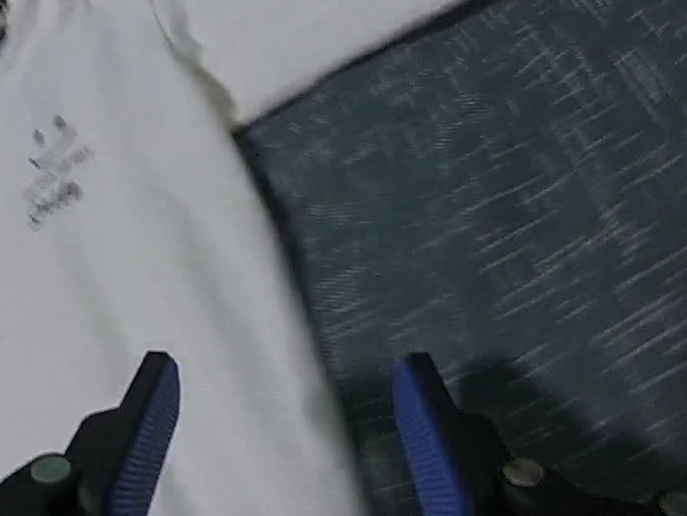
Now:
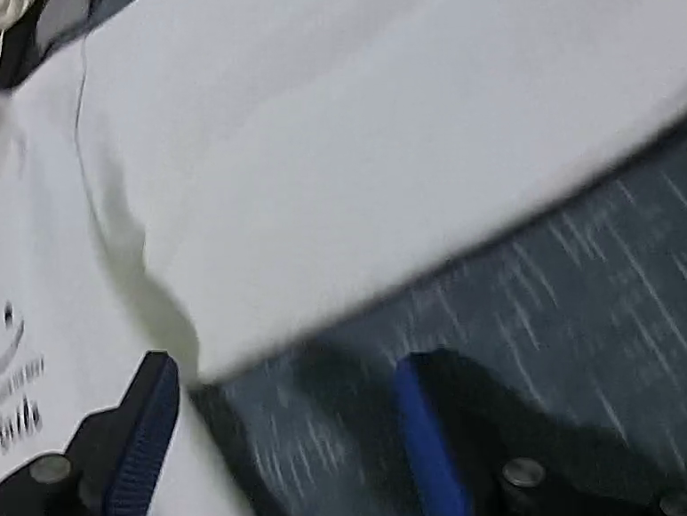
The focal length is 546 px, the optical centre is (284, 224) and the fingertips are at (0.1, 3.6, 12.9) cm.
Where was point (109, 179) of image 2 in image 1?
[176, 17]
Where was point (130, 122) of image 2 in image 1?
out of view
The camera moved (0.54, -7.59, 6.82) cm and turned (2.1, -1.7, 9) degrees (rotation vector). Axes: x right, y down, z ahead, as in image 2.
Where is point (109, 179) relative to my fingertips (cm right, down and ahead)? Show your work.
Same point in image 1: (176, 17)
Lens distortion: too large to triangulate
Estimated depth ~ 22.1 cm
Right of the camera ~ -7.3 cm
Down from the camera ~ -1.9 cm
Offset = (right, down, depth) - fingertips = (-7.3, -1.9, 22.1) - (0.1, 3.6, 12.9) = (-7.4, -5.5, 9.2) cm
Is that point where the fingertips would close? no
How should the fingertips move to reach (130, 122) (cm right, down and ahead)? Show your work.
Same point in image 1: out of view, so can't triangulate
Estimated depth ~ 22.5 cm
Right of the camera ~ -6.6 cm
Down from the camera ~ -4.4 cm
Offset = (right, down, depth) - fingertips = (-6.6, -4.4, 22.5) - (0.1, 3.6, 12.9) = (-6.7, -8.0, 9.6) cm
Is that point where the fingertips would close? no
